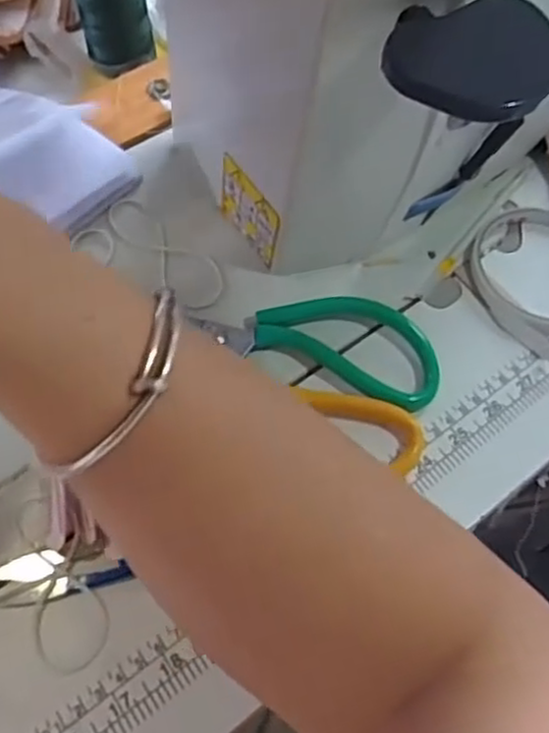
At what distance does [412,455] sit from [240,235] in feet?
0.519

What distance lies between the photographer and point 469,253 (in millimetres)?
436

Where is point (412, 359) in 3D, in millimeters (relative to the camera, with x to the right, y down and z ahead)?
(77, -5, 405)

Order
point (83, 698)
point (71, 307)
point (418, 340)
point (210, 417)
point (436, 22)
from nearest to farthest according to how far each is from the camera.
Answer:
point (71, 307) < point (210, 417) < point (436, 22) < point (83, 698) < point (418, 340)

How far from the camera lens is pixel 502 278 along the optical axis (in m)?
0.439

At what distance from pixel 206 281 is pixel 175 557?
0.219 meters

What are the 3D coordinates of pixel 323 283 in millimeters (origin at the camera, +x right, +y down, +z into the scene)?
(29, -49, 421)

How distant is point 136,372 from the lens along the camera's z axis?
0.668ft

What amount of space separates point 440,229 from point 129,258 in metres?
0.187

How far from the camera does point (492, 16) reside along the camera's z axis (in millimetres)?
236

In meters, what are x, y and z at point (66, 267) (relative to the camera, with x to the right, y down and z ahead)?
(-0.055, -0.027, 0.196)

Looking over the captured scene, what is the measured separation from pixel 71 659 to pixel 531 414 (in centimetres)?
25.6

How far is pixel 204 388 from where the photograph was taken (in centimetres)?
21.6

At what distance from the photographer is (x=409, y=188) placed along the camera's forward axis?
379 millimetres

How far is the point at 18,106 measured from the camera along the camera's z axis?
455mm

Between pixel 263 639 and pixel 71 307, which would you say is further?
pixel 263 639

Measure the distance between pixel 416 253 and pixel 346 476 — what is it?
240mm

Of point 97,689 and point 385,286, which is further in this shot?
point 385,286

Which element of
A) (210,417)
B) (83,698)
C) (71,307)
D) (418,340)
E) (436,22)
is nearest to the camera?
(71,307)

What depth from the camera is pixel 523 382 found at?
1.331 feet

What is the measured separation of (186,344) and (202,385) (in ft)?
0.042

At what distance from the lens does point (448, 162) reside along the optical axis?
38.4cm

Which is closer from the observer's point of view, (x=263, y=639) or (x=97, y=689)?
(x=263, y=639)
